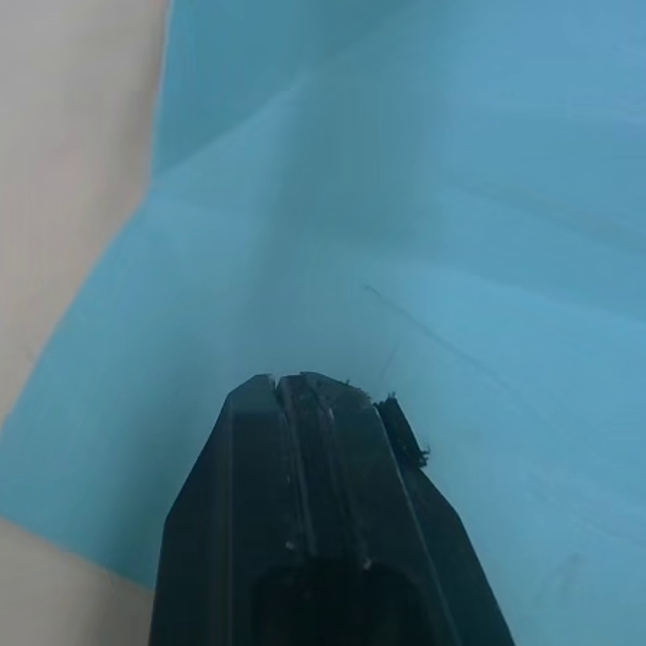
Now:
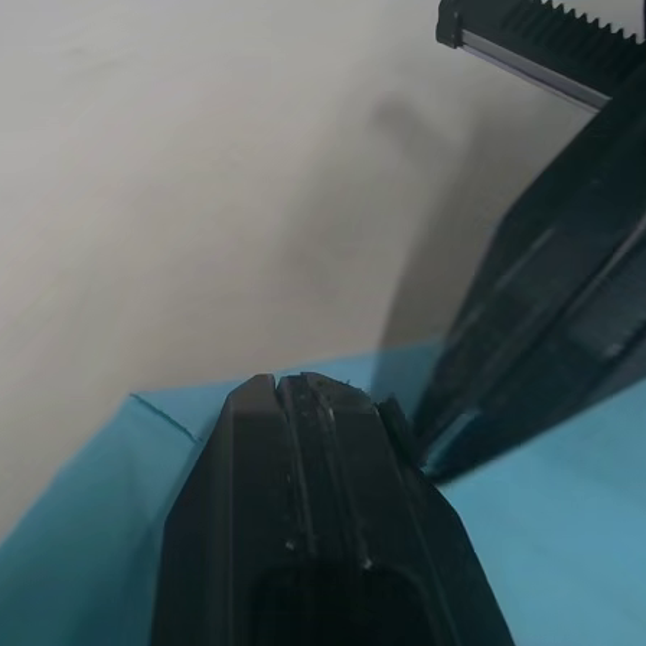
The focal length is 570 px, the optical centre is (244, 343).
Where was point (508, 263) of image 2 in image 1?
moved
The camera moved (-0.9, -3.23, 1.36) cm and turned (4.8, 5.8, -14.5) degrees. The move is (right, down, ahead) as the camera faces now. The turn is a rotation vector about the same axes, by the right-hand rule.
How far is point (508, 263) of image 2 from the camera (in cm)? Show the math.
Same point in image 1: it moved, so can't triangulate
Depth by eye ≈ 7.6 cm
